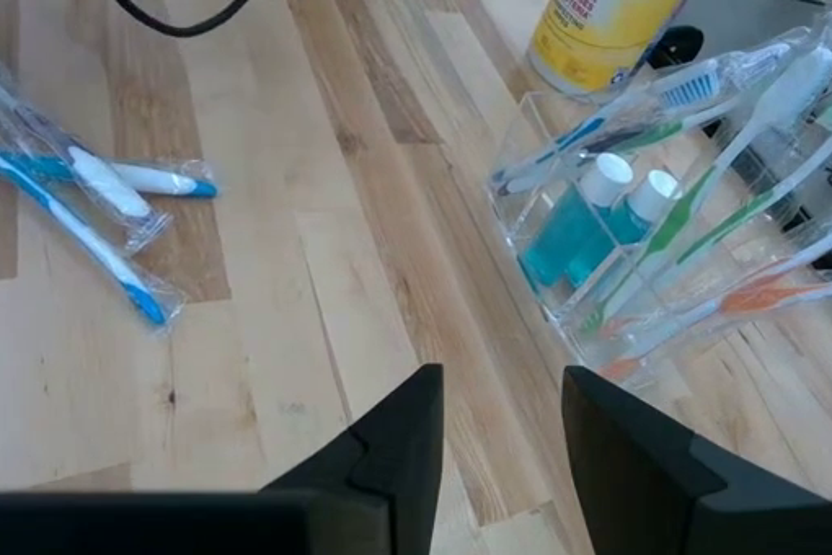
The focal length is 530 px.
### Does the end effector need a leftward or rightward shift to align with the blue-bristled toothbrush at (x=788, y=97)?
Right.

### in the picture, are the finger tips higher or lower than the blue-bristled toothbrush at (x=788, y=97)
Lower.

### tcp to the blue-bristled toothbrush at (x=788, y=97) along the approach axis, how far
14.2 centimeters.

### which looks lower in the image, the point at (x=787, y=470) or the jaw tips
The point at (x=787, y=470).

